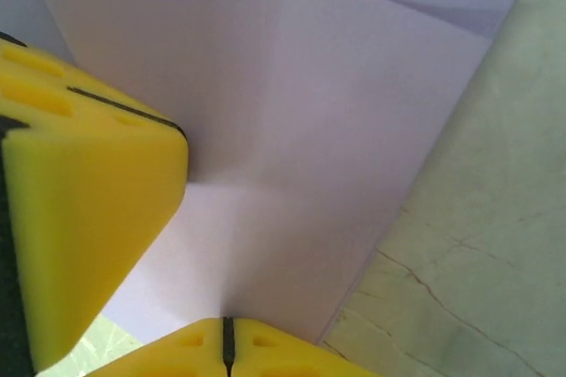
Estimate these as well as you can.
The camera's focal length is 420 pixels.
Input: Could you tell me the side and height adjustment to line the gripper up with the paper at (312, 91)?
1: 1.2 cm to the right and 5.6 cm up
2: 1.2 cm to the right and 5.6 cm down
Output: 1: 1.2 cm to the right and 5.6 cm up
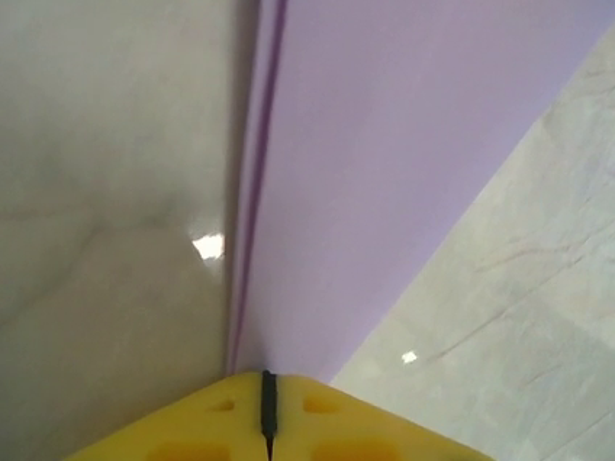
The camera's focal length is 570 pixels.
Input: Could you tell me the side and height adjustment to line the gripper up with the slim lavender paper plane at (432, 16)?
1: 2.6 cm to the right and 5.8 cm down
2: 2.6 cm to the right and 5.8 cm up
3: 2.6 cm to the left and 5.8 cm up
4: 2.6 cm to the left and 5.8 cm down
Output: 2: 2.6 cm to the right and 5.8 cm up
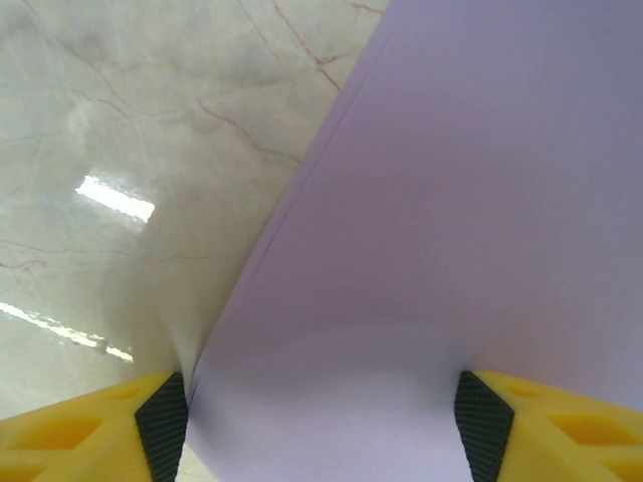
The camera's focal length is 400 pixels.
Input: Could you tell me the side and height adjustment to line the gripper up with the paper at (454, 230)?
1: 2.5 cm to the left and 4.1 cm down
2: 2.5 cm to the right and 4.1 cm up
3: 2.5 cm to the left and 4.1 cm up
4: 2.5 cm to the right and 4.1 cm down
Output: 2: 2.5 cm to the right and 4.1 cm up
